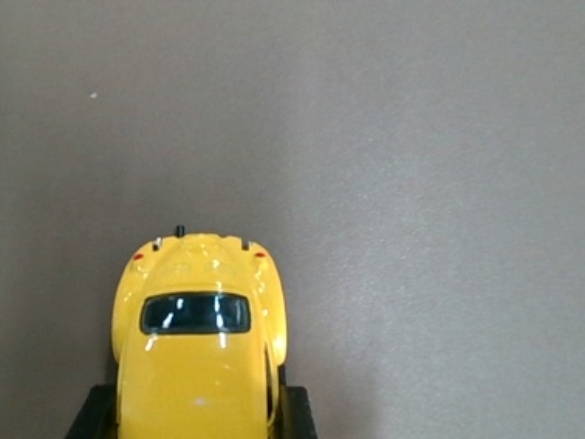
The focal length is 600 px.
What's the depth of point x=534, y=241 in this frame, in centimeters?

Its depth is about 18.1 cm.

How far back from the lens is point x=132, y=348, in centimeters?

I'd say 13.6 cm.

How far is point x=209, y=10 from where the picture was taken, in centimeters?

Approximately 17.9 cm.

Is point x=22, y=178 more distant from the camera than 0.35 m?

no

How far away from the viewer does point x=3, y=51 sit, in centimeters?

Close to 17.3 cm.

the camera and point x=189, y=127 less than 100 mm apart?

no

